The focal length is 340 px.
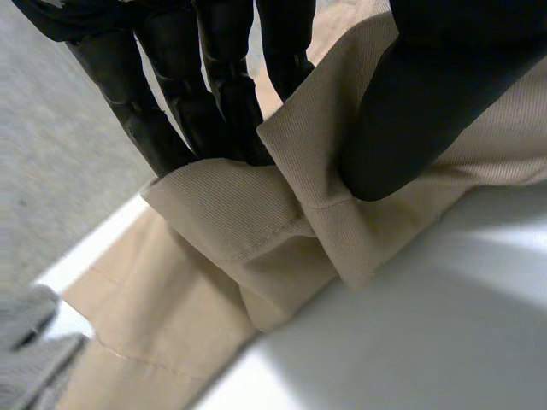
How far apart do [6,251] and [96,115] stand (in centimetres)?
24.7

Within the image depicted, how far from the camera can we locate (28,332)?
0.892 ft

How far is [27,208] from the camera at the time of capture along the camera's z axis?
0.508 metres

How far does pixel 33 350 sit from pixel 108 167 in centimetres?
38.7

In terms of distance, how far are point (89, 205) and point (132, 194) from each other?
6.8cm

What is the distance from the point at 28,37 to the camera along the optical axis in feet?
1.554

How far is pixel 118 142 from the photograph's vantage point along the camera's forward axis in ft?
1.807

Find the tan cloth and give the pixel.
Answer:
[291,214]

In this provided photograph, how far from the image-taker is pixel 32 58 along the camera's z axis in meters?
0.479

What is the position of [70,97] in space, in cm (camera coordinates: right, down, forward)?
(-31.2, -16.9, 50.8)

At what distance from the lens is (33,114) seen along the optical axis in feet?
1.611

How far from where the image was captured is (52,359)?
0.682 feet

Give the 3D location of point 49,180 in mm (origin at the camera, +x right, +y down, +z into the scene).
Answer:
(-348, -42, 514)

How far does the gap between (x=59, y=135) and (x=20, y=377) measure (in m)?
0.421

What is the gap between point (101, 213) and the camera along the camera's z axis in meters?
0.556
